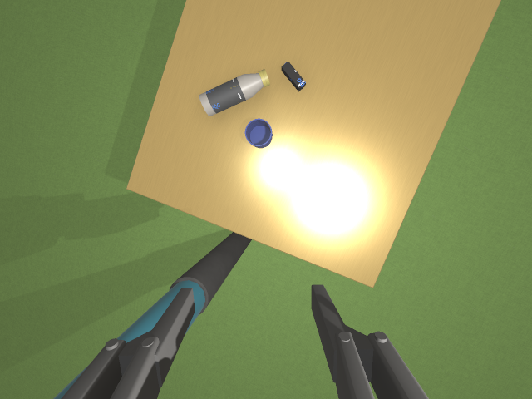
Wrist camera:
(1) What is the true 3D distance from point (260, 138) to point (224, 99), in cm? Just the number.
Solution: 10.0
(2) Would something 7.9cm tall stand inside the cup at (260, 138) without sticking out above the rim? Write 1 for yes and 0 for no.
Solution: 0
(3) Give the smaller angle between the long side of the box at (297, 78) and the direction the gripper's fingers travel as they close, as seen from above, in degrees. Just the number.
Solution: 52
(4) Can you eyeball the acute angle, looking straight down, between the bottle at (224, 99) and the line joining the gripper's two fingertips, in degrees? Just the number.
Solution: 20
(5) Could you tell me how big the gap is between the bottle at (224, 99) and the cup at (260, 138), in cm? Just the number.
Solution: 4.9
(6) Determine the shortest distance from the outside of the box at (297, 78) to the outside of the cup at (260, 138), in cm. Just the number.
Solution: 9.1
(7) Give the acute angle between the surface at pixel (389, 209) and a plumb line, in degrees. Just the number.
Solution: 90
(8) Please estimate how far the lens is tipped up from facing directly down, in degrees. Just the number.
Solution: 7
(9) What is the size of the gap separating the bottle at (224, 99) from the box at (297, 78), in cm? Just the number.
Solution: 3.2
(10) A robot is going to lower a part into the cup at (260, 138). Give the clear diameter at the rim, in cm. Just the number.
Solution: 4.8
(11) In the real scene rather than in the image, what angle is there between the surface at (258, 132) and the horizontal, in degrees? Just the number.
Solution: 0
